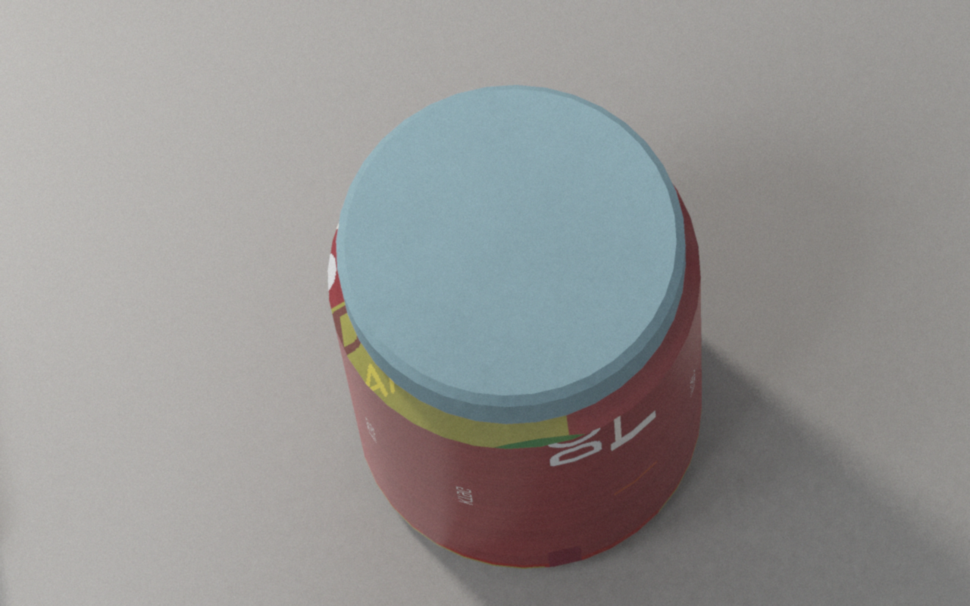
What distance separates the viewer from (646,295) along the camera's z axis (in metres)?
0.94

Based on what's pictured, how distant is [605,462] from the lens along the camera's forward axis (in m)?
0.97

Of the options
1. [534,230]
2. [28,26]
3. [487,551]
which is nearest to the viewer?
[534,230]

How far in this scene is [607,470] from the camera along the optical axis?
0.98m

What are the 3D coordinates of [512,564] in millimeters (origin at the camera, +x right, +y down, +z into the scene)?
(7, 65, 1027)

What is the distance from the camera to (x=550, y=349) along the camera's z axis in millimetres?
936

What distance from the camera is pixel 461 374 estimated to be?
0.94 m

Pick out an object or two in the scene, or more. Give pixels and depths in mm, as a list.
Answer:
- jar (520, 325): 939 mm

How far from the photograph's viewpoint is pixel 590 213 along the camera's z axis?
94.8 cm

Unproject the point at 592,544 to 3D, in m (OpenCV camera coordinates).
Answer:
(0.027, 0.059, 1.021)

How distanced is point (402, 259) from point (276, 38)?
16.4 centimetres

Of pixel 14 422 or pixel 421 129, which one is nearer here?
pixel 421 129

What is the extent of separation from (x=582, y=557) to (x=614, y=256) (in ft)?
0.36

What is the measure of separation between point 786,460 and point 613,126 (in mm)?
127

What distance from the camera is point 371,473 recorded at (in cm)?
104.1

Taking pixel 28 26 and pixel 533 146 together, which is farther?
pixel 28 26

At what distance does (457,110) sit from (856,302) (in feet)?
0.48

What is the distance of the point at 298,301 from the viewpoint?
106.6cm
